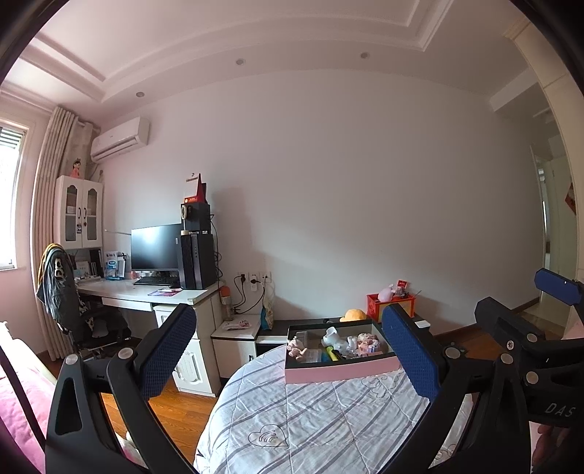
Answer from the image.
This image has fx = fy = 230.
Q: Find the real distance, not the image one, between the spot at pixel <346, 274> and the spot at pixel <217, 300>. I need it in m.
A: 0.94m
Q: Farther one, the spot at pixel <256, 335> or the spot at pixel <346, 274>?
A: The spot at pixel <346, 274>
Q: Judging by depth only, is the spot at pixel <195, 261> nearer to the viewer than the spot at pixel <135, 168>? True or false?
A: True
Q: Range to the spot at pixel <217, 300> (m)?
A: 1.47m
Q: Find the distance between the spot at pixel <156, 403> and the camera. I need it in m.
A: 0.98m
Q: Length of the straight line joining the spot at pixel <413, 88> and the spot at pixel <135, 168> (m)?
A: 2.79m
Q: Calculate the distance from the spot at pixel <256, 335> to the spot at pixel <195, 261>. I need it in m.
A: 0.61m
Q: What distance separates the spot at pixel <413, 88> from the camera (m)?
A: 1.54m
